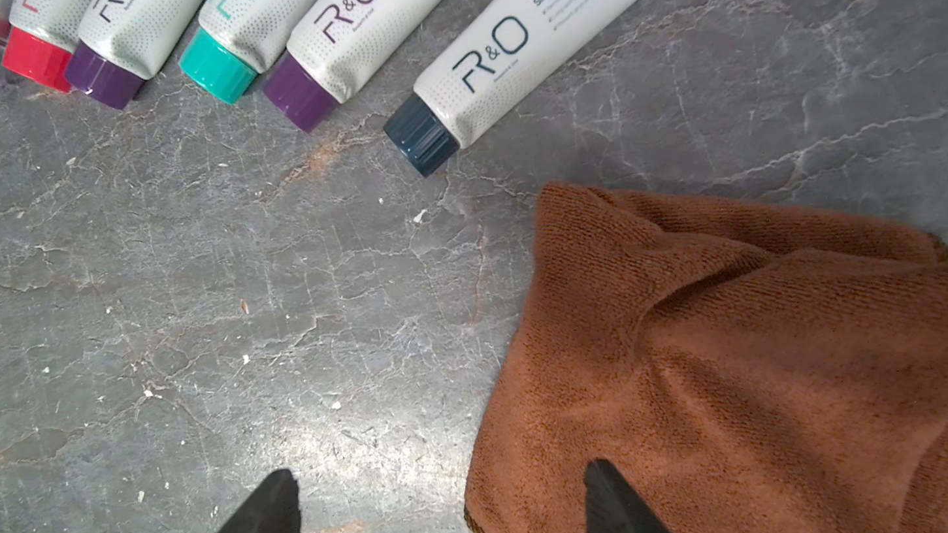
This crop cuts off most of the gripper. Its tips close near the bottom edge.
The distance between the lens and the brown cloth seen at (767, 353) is 14.7 cm.
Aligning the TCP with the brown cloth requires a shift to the right.
